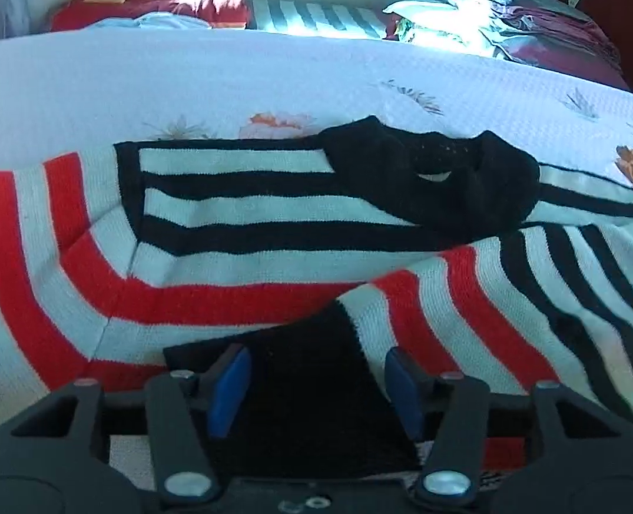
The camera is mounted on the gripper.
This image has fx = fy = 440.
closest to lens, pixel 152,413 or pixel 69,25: Pixel 152,413
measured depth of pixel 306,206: 226 millimeters
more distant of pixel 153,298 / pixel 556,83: Pixel 556,83
